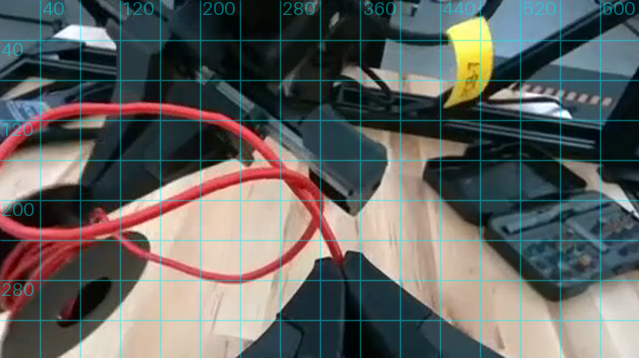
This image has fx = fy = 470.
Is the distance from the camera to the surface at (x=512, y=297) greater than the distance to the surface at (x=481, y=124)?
No.

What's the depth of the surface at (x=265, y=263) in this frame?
Approx. 37.9 centimeters.

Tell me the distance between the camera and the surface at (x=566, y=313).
Approx. 38.1 centimeters.

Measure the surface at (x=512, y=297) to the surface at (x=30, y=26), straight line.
Approx. 309.1 centimeters.

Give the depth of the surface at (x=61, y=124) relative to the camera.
Approx. 48.8 centimeters.

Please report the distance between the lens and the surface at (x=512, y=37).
Approx. 334.4 centimeters.

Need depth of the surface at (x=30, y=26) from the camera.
Approx. 265.3 centimeters.

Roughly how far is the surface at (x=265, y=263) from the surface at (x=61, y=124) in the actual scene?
Approx. 28.9 centimeters.

